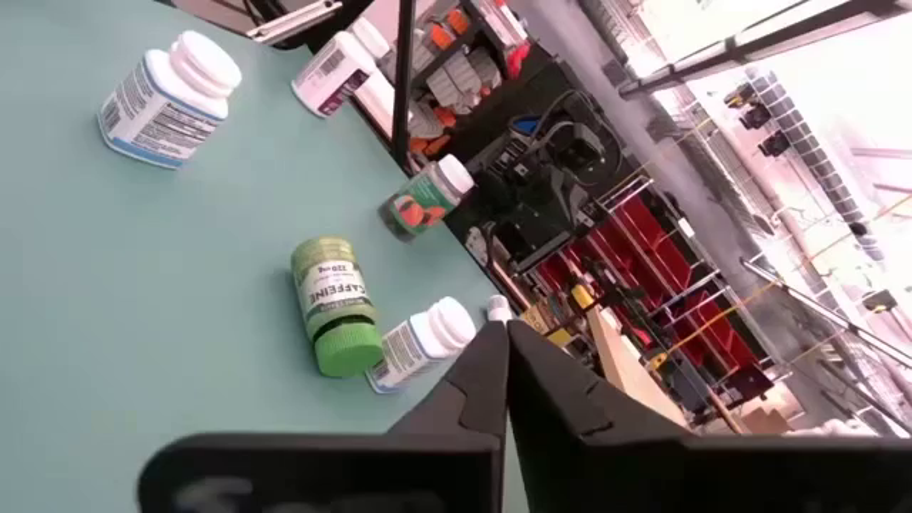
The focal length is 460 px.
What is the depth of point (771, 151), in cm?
363.2
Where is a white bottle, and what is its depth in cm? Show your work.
Pixel: (163, 113)
Endpoints: (127, 154), (217, 47)
Apparent size = √((217 − 127)² + (154 − 47)²) = 140 px
Physical size ≈ 8.9 cm
Distance = focal length × physical size ÷ apparent size = 460 × 8.9 ÷ 140 = 29.2 cm
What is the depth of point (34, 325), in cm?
19.3
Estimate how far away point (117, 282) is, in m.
0.236
